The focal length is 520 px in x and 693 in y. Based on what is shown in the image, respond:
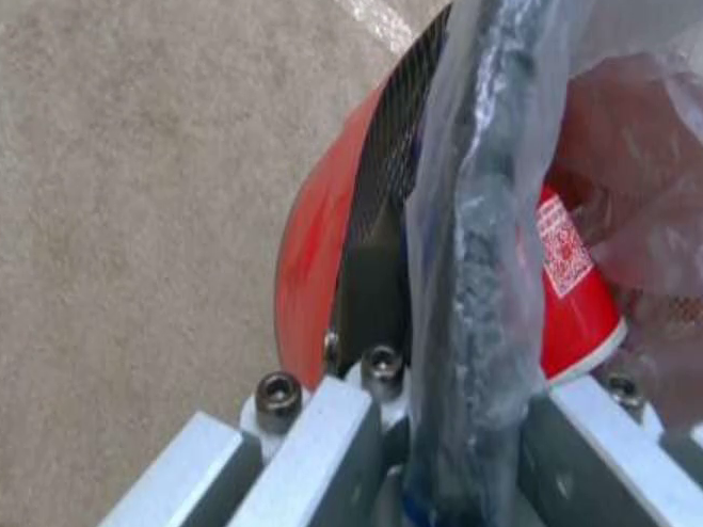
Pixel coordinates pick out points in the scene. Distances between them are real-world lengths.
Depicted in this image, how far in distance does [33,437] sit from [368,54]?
401mm

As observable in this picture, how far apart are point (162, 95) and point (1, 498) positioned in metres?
0.264

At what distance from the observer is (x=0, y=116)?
417mm

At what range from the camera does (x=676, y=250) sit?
0.204 meters

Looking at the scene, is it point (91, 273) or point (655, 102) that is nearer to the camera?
point (655, 102)

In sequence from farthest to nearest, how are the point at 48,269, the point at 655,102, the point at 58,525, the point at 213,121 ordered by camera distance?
the point at 213,121 > the point at 48,269 > the point at 58,525 > the point at 655,102

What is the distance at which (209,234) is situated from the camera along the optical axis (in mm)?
450

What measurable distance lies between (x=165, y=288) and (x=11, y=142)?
0.489 ft

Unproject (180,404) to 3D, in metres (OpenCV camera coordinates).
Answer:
(-0.131, 0.081, 0.408)

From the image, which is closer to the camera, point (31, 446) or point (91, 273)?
point (31, 446)

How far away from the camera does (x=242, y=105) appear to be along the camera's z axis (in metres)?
0.492

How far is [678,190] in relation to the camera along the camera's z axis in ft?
0.650

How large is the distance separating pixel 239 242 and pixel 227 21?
0.175 meters

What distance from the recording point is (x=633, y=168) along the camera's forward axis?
20.9 centimetres

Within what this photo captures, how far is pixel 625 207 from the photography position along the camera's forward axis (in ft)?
0.713

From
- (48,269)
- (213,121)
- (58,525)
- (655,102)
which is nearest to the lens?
(655,102)

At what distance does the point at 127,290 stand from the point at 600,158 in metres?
0.348

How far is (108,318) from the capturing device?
1.335 feet

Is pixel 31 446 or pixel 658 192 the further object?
pixel 31 446

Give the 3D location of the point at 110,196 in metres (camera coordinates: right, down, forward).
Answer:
(-0.197, -0.041, 0.430)

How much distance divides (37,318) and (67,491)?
97 mm

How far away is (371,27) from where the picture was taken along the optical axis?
1.872 feet

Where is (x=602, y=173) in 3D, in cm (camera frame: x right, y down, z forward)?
(10.7, -2.9, 22.0)
